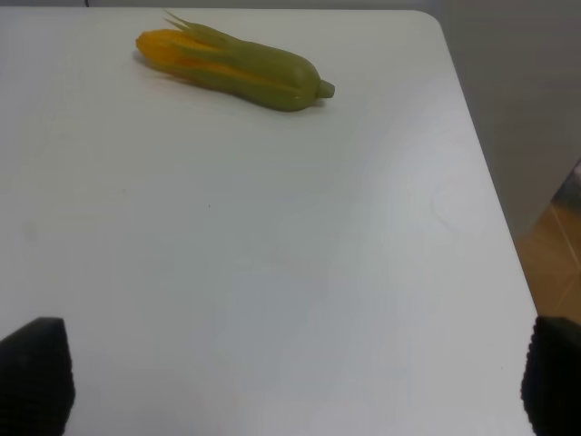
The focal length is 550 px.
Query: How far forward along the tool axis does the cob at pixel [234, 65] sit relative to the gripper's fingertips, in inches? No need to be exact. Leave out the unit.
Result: 17
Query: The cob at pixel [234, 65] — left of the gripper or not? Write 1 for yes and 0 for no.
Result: 1
